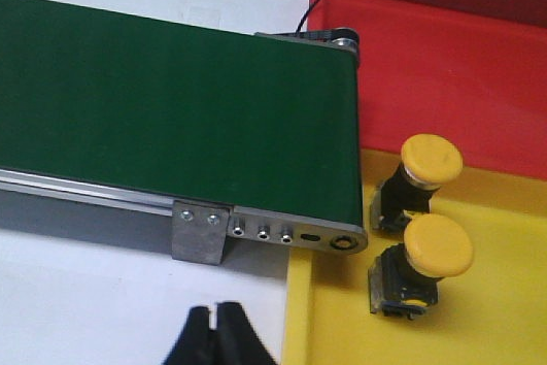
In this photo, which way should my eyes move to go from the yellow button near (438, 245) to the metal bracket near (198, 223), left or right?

left

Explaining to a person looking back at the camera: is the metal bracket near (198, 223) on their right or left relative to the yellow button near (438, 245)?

right

